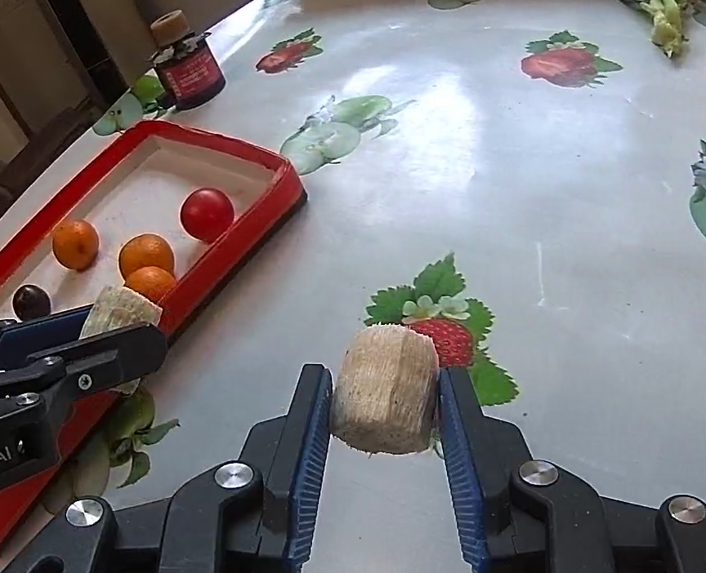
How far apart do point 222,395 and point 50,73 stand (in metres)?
2.20

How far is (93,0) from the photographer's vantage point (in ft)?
5.00

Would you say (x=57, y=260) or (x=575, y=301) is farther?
(x=57, y=260)

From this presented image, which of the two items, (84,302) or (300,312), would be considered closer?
(300,312)

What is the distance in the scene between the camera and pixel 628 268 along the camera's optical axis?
20.4cm

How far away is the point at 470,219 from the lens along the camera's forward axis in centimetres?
25.1

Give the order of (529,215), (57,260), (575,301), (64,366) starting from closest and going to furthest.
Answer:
(64,366) → (575,301) → (529,215) → (57,260)

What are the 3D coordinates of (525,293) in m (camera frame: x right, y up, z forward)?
(0.076, -0.004, 0.215)

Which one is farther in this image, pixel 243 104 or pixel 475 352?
pixel 243 104

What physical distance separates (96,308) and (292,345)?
94 millimetres

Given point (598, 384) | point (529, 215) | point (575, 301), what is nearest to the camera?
point (598, 384)

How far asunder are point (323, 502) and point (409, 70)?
0.32m

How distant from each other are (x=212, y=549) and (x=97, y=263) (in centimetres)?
31.4

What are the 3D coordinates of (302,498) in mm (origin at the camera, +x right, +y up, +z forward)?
(-9, -36, 79)

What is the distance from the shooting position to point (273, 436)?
3.64 inches

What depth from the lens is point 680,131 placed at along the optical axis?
24.4 centimetres

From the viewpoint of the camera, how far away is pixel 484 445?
87 mm

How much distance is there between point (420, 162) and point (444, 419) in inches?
8.26

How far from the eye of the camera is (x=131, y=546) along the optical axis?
67 millimetres

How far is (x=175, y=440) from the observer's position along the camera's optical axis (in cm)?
22.1

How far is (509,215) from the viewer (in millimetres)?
245

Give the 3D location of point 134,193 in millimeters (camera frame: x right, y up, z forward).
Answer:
(-175, 71, 369)

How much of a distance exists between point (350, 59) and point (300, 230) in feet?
0.68
